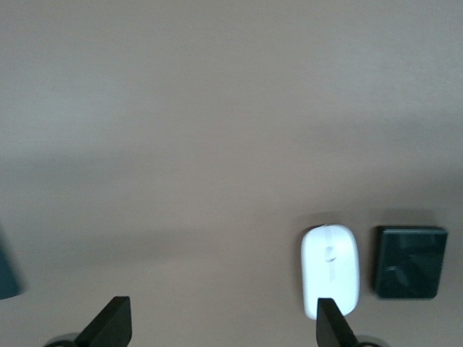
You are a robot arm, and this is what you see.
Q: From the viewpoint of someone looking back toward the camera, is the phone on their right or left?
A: left
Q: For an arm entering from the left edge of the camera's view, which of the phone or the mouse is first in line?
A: the mouse
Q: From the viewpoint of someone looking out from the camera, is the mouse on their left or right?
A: right
